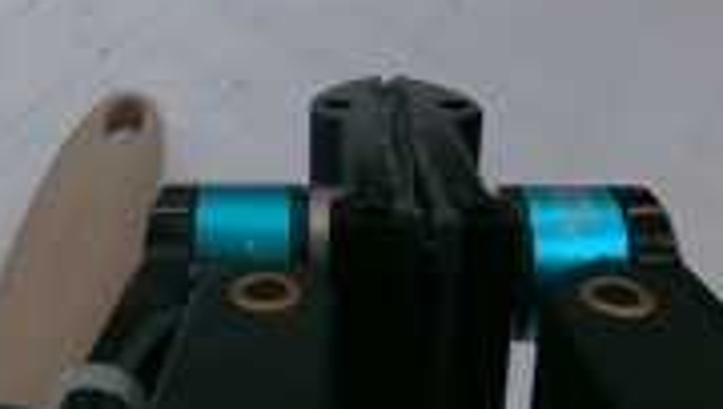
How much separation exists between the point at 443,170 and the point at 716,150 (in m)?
0.153

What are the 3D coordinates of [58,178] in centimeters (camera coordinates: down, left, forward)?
(-0.5, 6.2, 17.3)

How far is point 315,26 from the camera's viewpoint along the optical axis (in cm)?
21.9

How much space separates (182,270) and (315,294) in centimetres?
1.6

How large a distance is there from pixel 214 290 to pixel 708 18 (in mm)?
214

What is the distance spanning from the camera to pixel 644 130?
21.6 cm

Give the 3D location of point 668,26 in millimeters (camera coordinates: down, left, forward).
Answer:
(-49, -83, 240)

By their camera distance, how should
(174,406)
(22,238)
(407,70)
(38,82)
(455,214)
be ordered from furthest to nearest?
1. (407,70)
2. (38,82)
3. (22,238)
4. (455,214)
5. (174,406)

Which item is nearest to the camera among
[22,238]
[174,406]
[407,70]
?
[174,406]

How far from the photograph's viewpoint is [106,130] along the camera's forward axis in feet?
0.605

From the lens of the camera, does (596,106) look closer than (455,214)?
No

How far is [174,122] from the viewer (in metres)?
0.194

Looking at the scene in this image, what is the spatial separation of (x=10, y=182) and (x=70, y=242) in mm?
26

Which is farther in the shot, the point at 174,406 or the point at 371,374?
the point at 371,374

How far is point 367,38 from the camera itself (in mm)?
219

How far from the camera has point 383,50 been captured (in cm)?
21.8

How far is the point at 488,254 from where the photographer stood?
7.7 centimetres

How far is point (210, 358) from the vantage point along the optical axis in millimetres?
62

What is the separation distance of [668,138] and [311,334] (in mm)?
172

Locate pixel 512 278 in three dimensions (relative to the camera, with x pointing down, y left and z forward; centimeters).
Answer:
(0.6, -1.3, 7.9)

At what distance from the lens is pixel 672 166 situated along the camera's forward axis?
0.692 feet

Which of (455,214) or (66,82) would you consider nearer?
(455,214)
